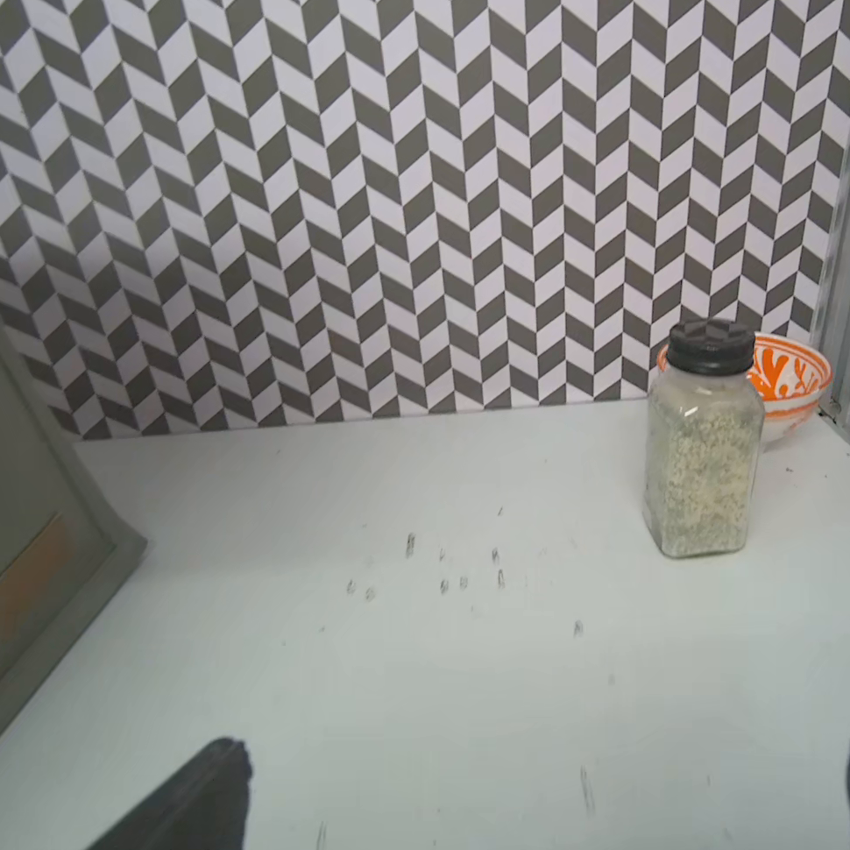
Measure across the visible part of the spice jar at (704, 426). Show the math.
Real span: about 12.4 cm
Edge pixels: (696, 556), (712, 318)
Span in the image = sqrt((712 - 696)^2 + (556 - 318)^2) = 239 px
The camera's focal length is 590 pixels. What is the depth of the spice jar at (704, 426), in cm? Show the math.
Distance from the camera = focal length * real span / span in the image = 590 * 12.4 / 239 = 30.6 cm
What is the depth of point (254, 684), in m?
0.275
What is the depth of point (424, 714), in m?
0.259
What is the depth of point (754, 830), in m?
0.214
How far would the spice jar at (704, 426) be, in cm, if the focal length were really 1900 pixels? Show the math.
Distance from the camera = focal length * real span / span in the image = 1900 * 12.4 / 239 = 98.6 cm
